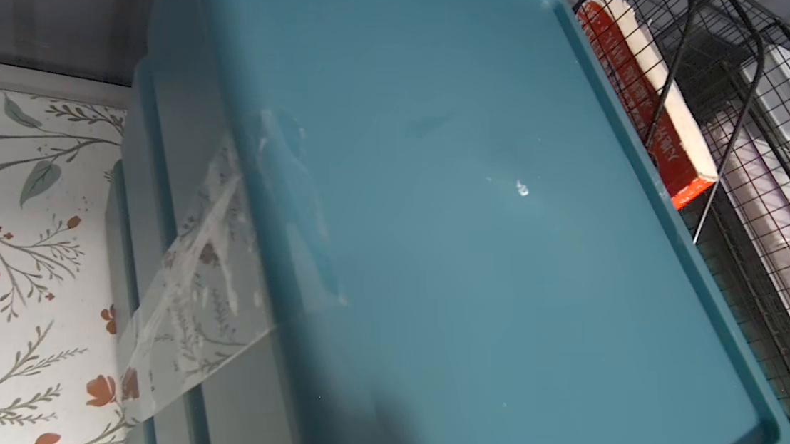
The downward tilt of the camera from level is 46 degrees.
